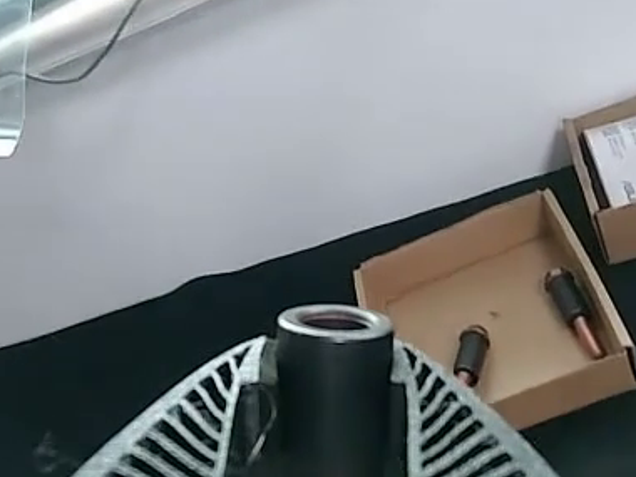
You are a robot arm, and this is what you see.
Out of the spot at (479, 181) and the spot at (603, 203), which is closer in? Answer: the spot at (603, 203)
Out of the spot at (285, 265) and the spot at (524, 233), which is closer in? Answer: the spot at (524, 233)
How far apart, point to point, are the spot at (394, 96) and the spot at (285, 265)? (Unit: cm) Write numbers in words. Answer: eighteen centimetres
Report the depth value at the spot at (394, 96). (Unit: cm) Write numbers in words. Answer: fifty-seven centimetres
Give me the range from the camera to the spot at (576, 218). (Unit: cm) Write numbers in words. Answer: fifty-six centimetres
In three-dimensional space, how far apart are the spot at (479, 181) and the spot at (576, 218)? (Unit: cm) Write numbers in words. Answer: nine centimetres
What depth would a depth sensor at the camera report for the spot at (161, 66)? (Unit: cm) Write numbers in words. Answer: fifty-six centimetres
